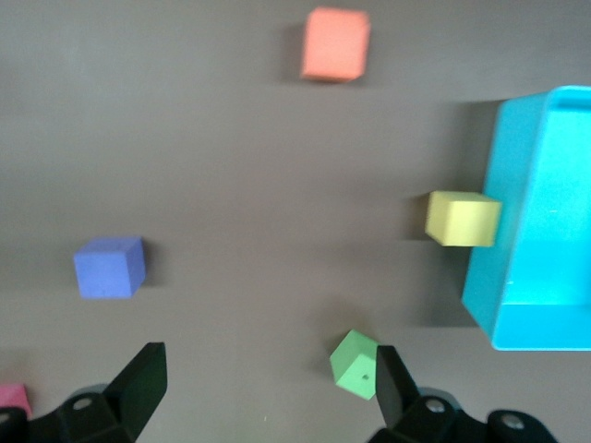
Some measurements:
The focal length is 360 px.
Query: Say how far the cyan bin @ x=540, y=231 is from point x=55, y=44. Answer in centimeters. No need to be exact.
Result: Approx. 69 cm
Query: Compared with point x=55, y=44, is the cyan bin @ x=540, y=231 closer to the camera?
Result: No
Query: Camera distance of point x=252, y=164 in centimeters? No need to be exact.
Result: Approx. 47 cm
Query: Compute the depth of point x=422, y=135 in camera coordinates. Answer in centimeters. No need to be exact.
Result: Approx. 47 cm
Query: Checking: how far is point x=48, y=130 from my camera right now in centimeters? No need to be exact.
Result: Approx. 44 cm
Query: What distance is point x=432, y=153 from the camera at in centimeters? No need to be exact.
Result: Approx. 48 cm
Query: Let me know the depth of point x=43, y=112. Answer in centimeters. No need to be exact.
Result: Approx. 43 cm
